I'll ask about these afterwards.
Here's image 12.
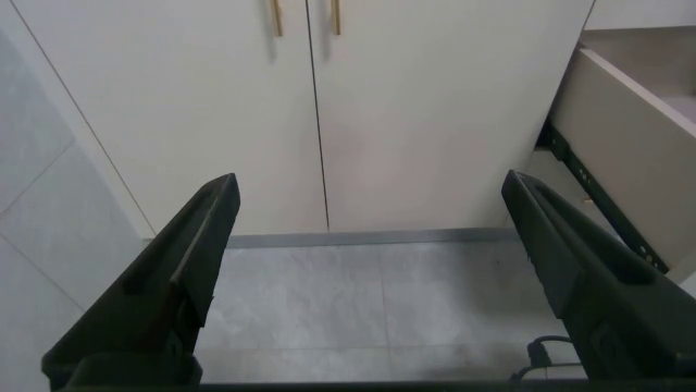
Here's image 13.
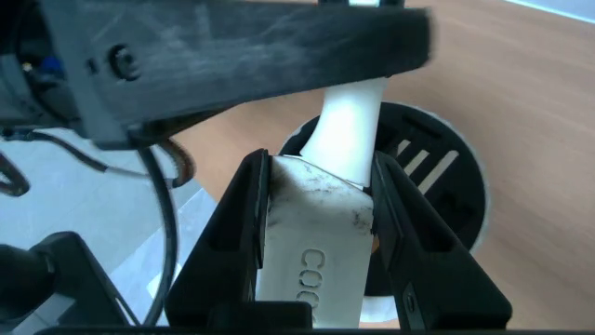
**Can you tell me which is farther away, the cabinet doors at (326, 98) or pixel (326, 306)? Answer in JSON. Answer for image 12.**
{"result": "pixel (326, 306)"}

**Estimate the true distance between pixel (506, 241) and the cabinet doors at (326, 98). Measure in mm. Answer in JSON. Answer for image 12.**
{"result_mm": 651}

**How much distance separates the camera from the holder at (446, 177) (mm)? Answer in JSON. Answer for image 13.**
{"result_mm": 198}

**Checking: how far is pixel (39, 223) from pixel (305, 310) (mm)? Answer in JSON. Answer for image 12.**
{"result_mm": 531}

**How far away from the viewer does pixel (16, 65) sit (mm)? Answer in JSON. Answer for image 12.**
{"result_mm": 488}

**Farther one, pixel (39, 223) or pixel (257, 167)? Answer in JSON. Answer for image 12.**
{"result": "pixel (257, 167)"}

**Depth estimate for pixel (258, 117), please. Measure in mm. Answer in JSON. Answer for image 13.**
{"result_mm": 537}

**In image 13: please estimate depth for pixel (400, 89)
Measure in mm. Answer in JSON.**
{"result_mm": 504}

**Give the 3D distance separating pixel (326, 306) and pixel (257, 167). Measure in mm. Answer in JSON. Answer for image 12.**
{"result_mm": 378}

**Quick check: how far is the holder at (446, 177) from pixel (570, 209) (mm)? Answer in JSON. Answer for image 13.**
{"result_mm": 282}

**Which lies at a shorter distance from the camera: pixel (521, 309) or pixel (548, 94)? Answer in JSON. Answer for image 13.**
{"result": "pixel (521, 309)"}

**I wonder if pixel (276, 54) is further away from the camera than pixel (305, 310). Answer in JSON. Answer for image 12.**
{"result": false}

